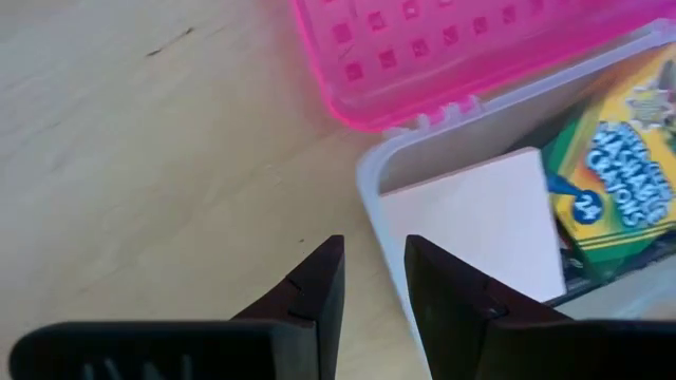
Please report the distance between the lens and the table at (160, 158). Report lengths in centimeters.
14.3 centimeters.
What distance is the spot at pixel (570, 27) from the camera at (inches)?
6.9 inches.
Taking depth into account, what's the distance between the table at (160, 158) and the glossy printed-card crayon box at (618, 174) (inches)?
7.9 inches.
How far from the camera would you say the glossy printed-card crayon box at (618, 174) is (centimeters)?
15.2 centimeters.
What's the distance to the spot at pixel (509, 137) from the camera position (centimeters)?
16.2 centimeters.
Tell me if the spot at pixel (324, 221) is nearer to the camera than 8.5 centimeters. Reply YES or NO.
NO.
